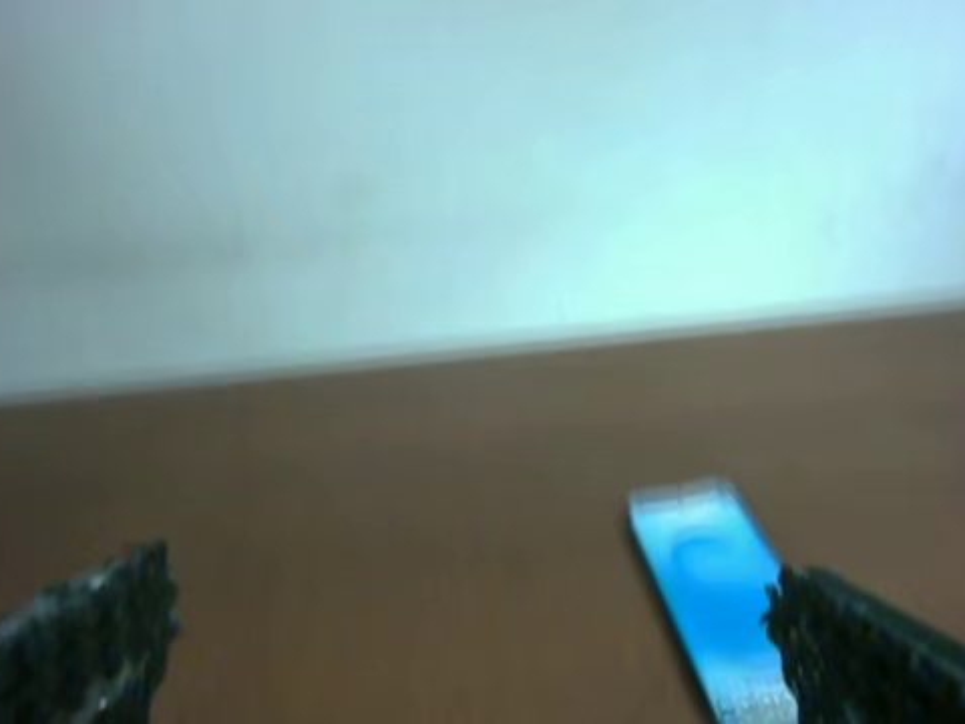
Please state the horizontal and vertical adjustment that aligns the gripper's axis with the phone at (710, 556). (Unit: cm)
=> 13.6 cm right, 20.4 cm down
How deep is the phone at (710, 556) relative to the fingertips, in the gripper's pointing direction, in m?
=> 0.230 m
